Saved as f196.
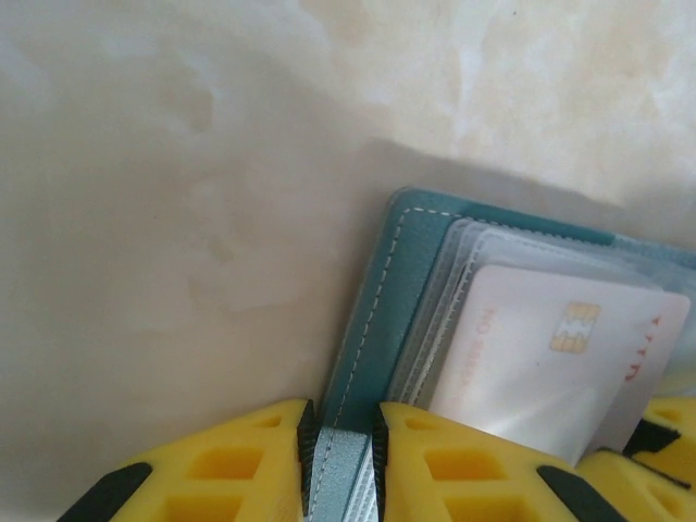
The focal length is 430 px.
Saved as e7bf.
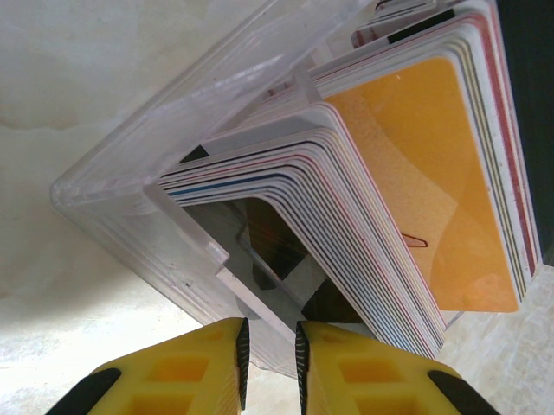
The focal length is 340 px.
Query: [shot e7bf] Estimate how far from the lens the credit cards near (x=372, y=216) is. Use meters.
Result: The depth is 0.072 meters.
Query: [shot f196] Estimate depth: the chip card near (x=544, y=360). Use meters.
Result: It's about 0.099 meters away.
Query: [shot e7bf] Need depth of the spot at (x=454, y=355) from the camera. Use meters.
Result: Approximately 0.245 meters.
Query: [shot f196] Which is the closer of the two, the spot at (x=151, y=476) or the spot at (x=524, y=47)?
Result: The spot at (x=151, y=476) is closer.
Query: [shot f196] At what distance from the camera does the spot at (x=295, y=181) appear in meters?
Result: 0.076 meters from the camera.
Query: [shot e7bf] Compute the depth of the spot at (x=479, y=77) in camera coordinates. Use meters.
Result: It's about 0.064 meters away.
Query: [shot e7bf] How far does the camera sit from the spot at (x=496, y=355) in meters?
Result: I'd say 0.291 meters.
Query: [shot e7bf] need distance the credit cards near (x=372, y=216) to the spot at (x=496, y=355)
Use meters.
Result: Approximately 0.306 meters.
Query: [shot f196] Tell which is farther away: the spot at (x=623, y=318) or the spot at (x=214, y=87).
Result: Probably the spot at (x=623, y=318).
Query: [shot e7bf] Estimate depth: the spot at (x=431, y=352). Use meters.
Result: Its depth is about 0.100 meters.
